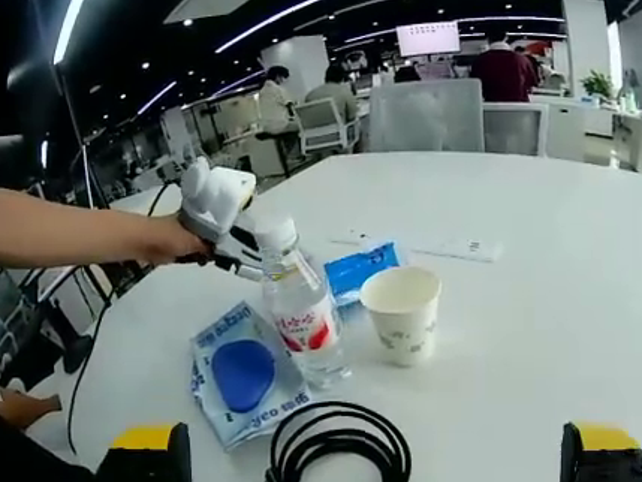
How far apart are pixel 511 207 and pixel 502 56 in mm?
2543

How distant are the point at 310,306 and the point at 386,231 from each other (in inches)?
13.78

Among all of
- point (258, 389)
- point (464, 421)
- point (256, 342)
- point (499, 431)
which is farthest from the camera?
point (256, 342)

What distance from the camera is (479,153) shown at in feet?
3.041

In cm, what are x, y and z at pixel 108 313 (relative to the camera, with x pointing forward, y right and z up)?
(63.7, -53.0, -15.1)

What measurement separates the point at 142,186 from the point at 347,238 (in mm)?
3147

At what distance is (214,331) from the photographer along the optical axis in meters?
0.429

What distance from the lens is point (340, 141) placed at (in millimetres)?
3181

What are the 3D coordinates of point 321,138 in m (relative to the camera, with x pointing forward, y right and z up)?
(3.349, -0.024, 1.123)

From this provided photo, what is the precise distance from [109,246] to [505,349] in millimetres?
441

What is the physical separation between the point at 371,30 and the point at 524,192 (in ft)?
20.678

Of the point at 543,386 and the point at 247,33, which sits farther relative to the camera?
the point at 247,33

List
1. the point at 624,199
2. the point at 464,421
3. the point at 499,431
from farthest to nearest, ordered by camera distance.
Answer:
the point at 624,199 → the point at 464,421 → the point at 499,431

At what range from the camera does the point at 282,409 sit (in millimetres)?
281

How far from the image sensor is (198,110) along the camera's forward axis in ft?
19.084

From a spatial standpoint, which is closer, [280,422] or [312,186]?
[280,422]

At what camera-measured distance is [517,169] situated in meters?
0.734

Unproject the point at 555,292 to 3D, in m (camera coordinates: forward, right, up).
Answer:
(0.323, 0.300, -0.058)

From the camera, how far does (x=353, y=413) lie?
0.797ft

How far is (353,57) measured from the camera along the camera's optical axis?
10.565 ft

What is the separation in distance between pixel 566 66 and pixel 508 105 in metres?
4.697

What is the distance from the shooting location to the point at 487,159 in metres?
0.864
